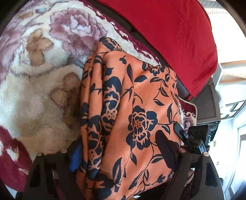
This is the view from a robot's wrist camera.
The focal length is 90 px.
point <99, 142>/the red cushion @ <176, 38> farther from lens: red cushion @ <176, 38>
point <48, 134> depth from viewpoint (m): 0.079
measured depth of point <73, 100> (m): 0.110
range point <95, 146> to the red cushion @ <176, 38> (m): 0.519
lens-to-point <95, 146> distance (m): 0.085
